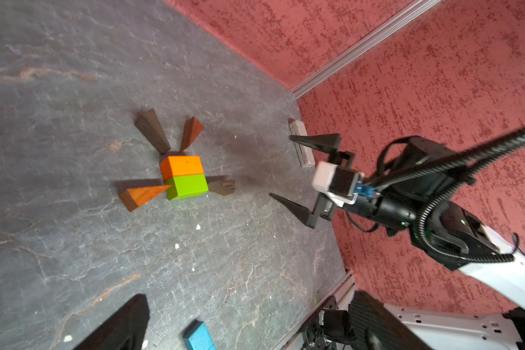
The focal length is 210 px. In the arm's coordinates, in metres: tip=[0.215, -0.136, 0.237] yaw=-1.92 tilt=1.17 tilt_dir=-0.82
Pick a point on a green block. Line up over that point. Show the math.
Green block: at (189, 186)
Going straight down, the gripper lands at: (100, 304)
Gap right in the image ≈ 0.071 m
Gap up in the image ≈ 0.156 m
Image right, in the arm's axes = (cos(yaw), sin(yaw)) = (cos(-1.92), sin(-1.92)) = (-0.342, -0.940)
Image up, in the arm's axes = (-sin(yaw), cos(yaw)) = (0.940, -0.342)
Move = gap right × image right + gap up × image up = 0.071 × (-0.342, -0.940) + 0.156 × (0.940, -0.342) = (0.122, -0.120) m
Goal = tip + move = (0.215, -0.136) + (0.122, -0.120) = (0.337, -0.256) m
Length of the move = √(0.122² + (-0.120)²) = 0.171 m
Lined up already (within 0.02 m)? 0.171 ≥ 0.02, so no
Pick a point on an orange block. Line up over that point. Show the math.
Orange block: at (177, 166)
Going straight down, the gripper lands at: (100, 304)
Gap right in the image ≈ 0.044 m
Gap up in the image ≈ 0.179 m
Image right, in the arm's axes = (cos(yaw), sin(yaw)) = (cos(-1.92), sin(-1.92)) = (-0.342, -0.940)
Image up, in the arm's axes = (-sin(yaw), cos(yaw)) = (0.940, -0.342)
Move = gap right × image right + gap up × image up = 0.044 × (-0.342, -0.940) + 0.179 × (0.940, -0.342) = (0.153, -0.103) m
Goal = tip + move = (0.215, -0.136) + (0.153, -0.103) = (0.368, -0.239) m
Length of the move = √(0.153² + (-0.103)²) = 0.184 m
Lined up already (within 0.02 m)? 0.184 ≥ 0.02, so no
